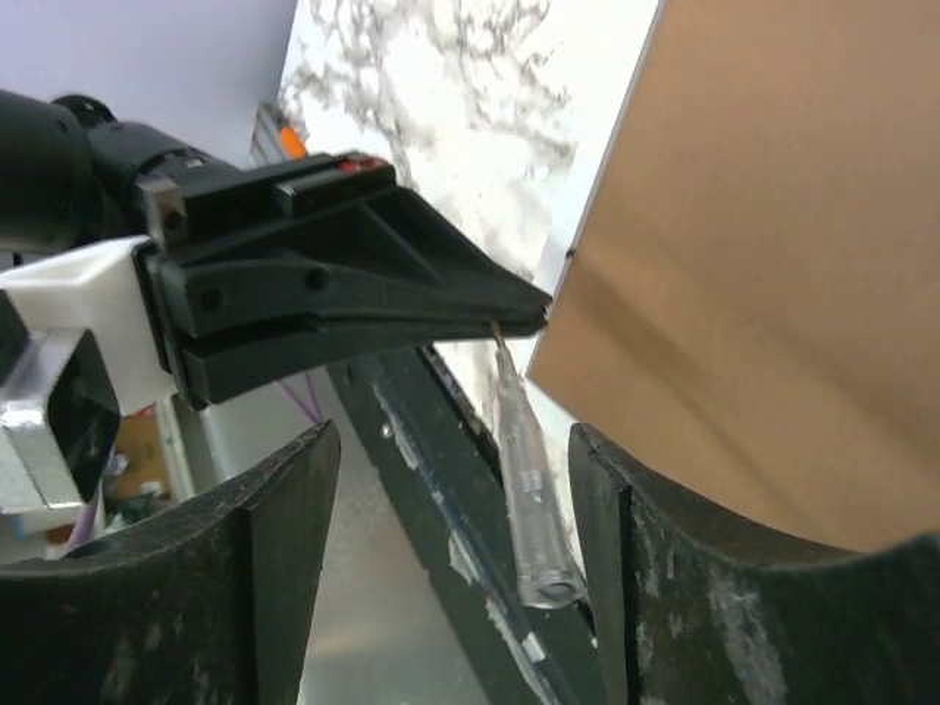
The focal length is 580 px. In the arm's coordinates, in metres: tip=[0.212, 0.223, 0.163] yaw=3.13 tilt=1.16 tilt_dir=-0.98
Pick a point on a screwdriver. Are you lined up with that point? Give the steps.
Screwdriver: at (550, 579)
Going straight down, the gripper lands at: (507, 425)
Offset right in the picture ≈ 0.035 m
Offset up in the picture ≈ -0.028 m
Picture right, in the arm's axes = (cos(yaw), sin(yaw)) = (cos(3.13), sin(3.13)) = (-1.000, 0.012)
Picture up, in the arm's axes = (-sin(yaw), cos(yaw)) = (-0.012, -1.000)
Move = offset right * picture right + offset up * picture up = 0.035 * (-1.000, 0.012) + (-0.028) * (-0.012, -1.000) = (-0.035, 0.028) m
Goal = tip + move = (0.212, 0.223) + (-0.035, 0.028) = (0.177, 0.251) m
Length of the move = sqrt((-0.035)^2 + 0.028^2) = 0.045 m
Lined up (within 0.02 m)? 0.045 >= 0.02, so no
